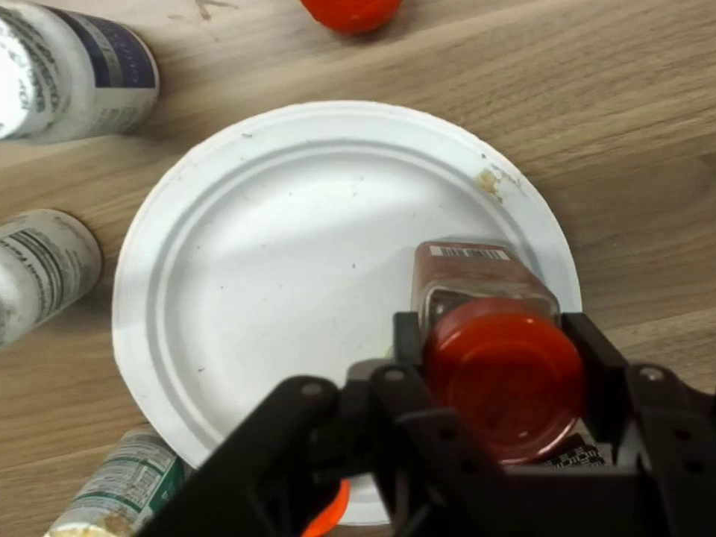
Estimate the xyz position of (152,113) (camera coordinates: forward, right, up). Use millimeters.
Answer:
(250, -91, 69)

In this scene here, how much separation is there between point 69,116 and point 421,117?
125 mm

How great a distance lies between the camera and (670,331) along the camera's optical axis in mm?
266

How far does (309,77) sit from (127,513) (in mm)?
206

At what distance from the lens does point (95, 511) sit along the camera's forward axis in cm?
24.0

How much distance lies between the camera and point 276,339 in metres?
0.28

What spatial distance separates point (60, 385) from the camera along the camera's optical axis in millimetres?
301

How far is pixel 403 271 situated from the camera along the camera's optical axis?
0.864 feet

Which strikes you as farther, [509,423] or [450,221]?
[450,221]

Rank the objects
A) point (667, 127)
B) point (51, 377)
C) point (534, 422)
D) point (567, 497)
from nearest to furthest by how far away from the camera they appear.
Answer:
1. point (567, 497)
2. point (534, 422)
3. point (667, 127)
4. point (51, 377)

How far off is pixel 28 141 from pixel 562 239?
0.21 metres

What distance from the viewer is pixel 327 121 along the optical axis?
22.4 centimetres

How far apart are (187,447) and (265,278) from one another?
9.8 cm

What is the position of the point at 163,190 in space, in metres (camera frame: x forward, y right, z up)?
(0.238, -0.082, 0.033)

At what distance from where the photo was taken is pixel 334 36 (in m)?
0.23

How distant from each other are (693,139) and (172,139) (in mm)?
233

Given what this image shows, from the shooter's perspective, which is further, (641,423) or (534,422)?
(534,422)

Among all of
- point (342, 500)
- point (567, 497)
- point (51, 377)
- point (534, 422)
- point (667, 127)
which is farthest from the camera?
point (51, 377)

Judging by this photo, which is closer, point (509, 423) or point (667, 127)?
point (509, 423)

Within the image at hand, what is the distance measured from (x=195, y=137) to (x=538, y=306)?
173mm

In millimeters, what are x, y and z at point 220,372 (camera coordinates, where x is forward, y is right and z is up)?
(288, -71, -54)

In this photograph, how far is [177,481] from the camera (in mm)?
285

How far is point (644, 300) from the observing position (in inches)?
10.28
